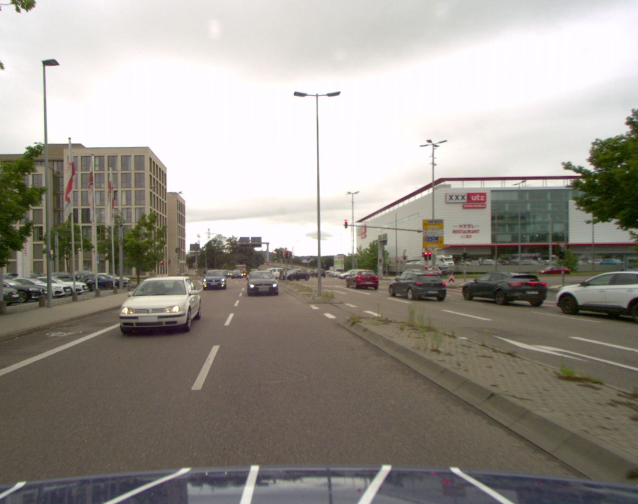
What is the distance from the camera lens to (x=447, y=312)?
15.7m

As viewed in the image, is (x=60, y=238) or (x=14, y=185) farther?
(x=60, y=238)

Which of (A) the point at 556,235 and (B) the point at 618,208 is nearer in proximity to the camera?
(B) the point at 618,208

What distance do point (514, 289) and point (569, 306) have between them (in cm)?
271

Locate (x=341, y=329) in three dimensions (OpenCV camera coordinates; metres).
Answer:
(0.47, 2.02, 10.31)

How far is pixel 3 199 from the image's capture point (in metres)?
11.7

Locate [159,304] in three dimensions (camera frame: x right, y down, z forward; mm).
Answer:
(-4077, 1330, 9229)

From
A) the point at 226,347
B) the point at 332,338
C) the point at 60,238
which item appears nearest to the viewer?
the point at 226,347

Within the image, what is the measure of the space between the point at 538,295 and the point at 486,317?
4.96m

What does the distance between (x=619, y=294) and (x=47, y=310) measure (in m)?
20.2

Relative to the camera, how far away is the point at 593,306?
14820 mm

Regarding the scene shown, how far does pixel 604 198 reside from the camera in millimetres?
32150

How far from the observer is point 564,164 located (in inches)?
1254

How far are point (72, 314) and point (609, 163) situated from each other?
33665mm

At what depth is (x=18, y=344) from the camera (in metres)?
8.56

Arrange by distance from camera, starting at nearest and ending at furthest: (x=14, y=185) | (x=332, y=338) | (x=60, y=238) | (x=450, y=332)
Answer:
(x=332, y=338) → (x=450, y=332) → (x=14, y=185) → (x=60, y=238)

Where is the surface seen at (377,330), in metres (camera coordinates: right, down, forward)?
(1.22, 1.82, 9.17)

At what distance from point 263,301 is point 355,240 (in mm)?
48863

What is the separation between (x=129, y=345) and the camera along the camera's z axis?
8390mm

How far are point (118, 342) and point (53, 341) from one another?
1.96 meters

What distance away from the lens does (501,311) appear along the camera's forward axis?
56.2 ft

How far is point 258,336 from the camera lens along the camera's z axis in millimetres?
9428

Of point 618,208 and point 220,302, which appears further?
point 618,208
